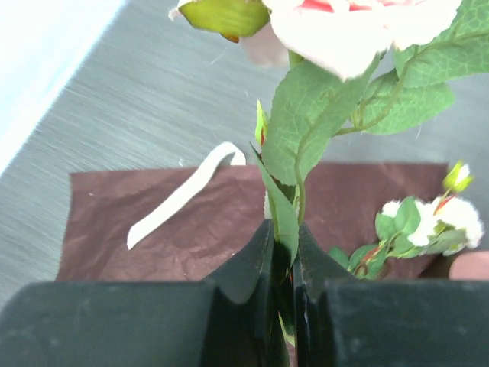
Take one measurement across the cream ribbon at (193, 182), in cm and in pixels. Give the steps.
Physical size ≈ 19.0 cm
Opposite edges: (129, 231), (238, 149)
Size in pixels = √((238 − 129)² + (231 − 149)²) = 136 px
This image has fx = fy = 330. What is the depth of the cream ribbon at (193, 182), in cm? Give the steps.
Depth = focal length × physical size / size in pixels = 330 × 19.0 / 136 = 46.1 cm
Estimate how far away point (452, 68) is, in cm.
10.5
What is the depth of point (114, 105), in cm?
51.9
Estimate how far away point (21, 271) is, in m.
0.458
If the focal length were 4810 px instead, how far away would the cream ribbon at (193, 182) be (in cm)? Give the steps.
Depth = focal length × physical size / size in pixels = 4810 × 19.0 / 136 = 672.0 cm
